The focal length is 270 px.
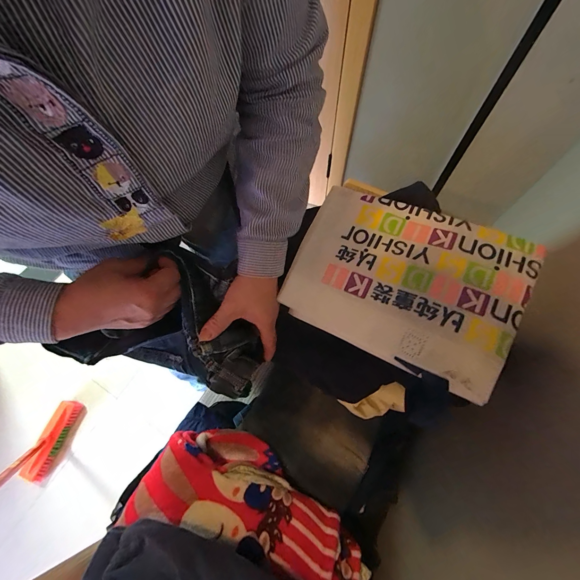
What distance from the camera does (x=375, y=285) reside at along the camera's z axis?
1.059 feet

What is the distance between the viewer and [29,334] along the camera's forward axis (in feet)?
0.816

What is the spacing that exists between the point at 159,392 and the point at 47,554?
48.2cm

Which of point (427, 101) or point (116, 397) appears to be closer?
point (427, 101)

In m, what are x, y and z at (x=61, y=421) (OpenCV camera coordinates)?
(-0.772, 0.442, 0.926)

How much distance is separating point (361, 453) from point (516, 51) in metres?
0.717

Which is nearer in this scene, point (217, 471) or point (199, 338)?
point (199, 338)

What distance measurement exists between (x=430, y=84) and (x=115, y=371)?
4.369 feet

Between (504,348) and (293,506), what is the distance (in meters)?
0.333

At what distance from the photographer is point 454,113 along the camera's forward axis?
636 mm

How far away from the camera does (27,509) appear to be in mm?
824

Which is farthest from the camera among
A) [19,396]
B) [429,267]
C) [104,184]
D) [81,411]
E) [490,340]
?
[19,396]

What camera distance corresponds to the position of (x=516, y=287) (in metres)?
0.290

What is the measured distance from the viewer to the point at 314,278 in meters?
0.337

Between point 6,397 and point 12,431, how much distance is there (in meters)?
0.133

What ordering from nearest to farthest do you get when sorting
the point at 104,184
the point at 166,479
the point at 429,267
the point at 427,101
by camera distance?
1. the point at 104,184
2. the point at 429,267
3. the point at 166,479
4. the point at 427,101

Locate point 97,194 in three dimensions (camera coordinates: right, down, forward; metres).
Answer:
(-0.133, -0.066, 0.189)

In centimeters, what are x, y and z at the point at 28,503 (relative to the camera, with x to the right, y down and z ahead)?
(-79.2, 64.5, 83.0)

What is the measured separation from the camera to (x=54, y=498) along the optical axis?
839mm

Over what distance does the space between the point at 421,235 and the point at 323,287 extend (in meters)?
0.136

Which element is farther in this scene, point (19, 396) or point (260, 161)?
point (19, 396)

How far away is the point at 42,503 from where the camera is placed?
32.72 inches

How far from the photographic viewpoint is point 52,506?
2.715 ft
